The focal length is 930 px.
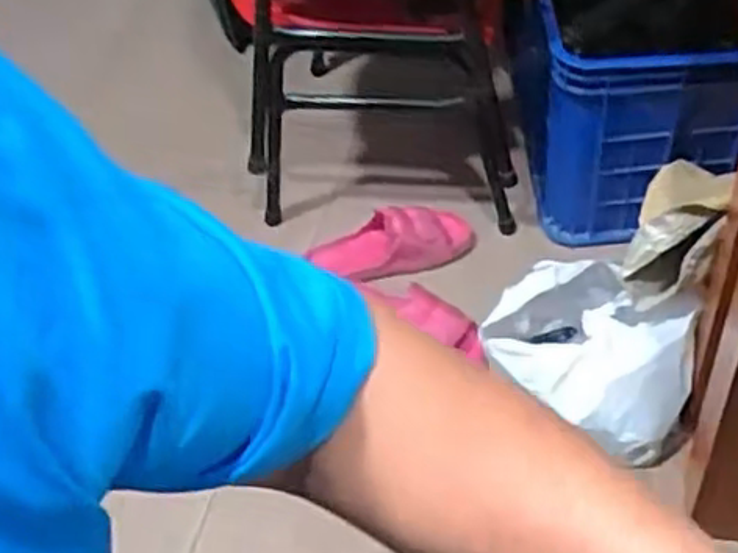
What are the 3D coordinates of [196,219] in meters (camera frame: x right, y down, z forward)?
(-0.053, -0.018, 0.306)

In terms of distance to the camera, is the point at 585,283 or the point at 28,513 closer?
the point at 28,513

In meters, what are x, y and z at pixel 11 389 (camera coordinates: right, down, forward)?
(-0.082, 0.027, 0.232)

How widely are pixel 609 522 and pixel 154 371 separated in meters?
0.150

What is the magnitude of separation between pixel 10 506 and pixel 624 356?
85.4cm

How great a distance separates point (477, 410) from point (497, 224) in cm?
103.8

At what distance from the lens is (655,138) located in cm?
117.1

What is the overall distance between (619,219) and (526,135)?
30.7cm

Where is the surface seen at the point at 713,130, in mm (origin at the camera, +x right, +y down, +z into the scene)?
(441, -188, 1147)

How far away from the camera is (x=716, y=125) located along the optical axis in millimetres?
1144

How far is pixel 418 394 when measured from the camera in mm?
329

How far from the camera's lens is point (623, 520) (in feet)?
0.966

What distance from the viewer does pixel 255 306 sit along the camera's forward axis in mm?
301

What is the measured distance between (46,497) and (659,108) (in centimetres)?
103.3

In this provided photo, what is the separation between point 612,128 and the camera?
46.00 inches

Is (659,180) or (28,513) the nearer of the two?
(28,513)

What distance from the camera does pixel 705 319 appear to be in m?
0.995

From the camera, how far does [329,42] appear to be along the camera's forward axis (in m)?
1.143

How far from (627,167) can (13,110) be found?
3.488 feet

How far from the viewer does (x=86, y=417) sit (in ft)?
0.801
